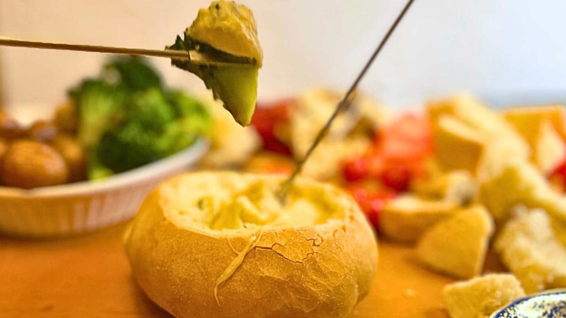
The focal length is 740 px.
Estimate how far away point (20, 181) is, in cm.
44.6
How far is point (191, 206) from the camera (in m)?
0.397
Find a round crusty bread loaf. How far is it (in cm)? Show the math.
Location: (251, 254)
Edge pixels: (124, 241), (374, 268)
Size in pixels = sqrt((374 - 124)^2 + (268 - 241)^2) = 251 px
Real size ≈ 12.3 cm
Distance from the camera = focal length * real size / size in pixels = 740 * 12.3 / 251 = 36.3 cm
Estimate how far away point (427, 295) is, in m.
0.415
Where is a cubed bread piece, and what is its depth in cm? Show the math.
Location: (481, 122)
Edge pixels: (432, 102), (529, 150)
Size in pixels = sqrt((529 - 432)^2 + (150 - 102)^2) = 108 px
Real size ≈ 7.8 cm
Distance from the camera = focal length * real size / size in pixels = 740 * 7.8 / 108 = 53.4 cm
